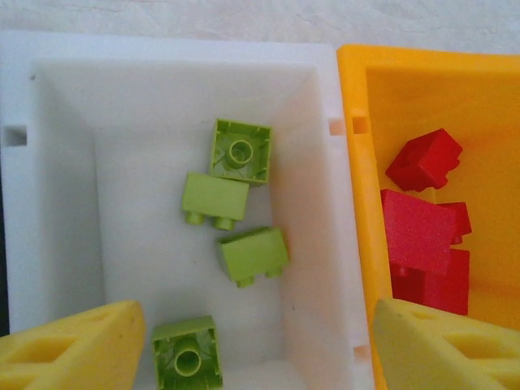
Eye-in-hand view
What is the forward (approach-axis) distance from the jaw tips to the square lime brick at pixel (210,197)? 7.2 cm
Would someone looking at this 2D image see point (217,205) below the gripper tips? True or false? false
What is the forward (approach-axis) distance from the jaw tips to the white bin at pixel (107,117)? 9.0 cm
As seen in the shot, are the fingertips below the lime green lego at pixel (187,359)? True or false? false
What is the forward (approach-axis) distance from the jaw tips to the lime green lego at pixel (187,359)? 3.9 cm
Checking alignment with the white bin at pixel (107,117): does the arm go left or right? left
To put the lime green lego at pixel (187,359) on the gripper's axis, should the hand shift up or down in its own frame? down
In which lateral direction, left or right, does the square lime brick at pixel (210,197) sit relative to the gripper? left
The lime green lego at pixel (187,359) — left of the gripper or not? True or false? true
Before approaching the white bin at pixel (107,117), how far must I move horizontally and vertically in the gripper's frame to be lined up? left: 7.4 cm, up: 3.8 cm
